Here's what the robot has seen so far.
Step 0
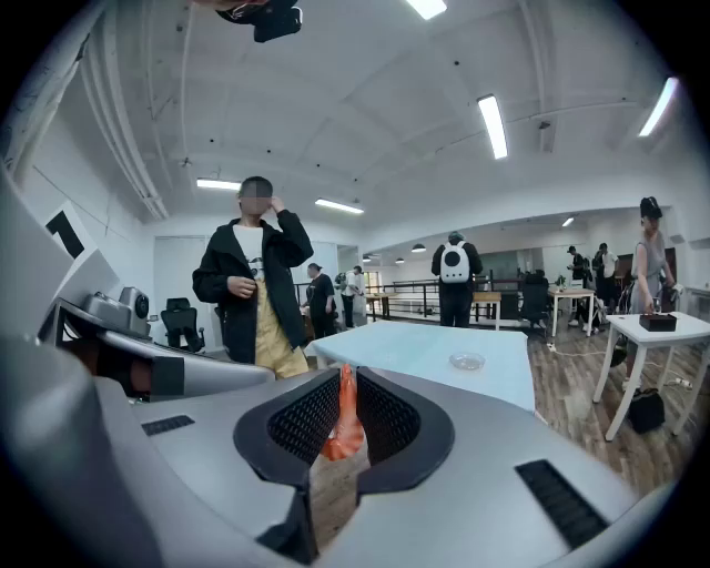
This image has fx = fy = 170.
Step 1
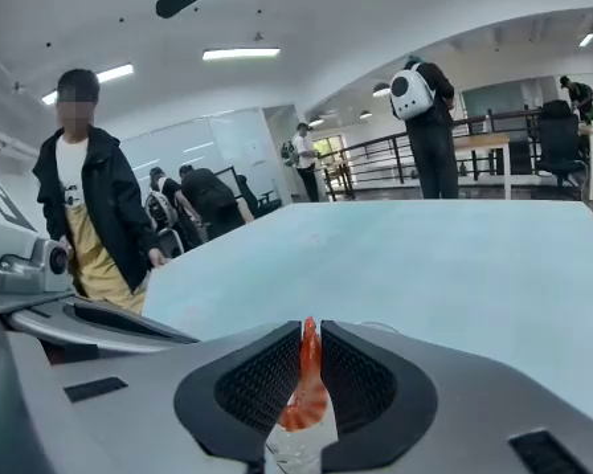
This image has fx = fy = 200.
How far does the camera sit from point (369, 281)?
About 31 centimeters.
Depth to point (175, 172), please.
About 294 centimeters.
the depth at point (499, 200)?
About 34 centimeters.
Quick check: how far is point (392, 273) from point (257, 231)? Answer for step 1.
About 61 centimeters.
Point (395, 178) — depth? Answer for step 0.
About 338 centimeters.
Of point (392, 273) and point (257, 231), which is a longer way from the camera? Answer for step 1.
Point (257, 231).
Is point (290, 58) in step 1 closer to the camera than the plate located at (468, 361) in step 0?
No.
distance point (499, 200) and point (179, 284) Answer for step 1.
About 89 centimeters.
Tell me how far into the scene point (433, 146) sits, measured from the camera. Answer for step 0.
About 236 centimeters.
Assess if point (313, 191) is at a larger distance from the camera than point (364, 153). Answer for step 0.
Yes.
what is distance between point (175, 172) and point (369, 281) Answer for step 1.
About 353 centimeters.
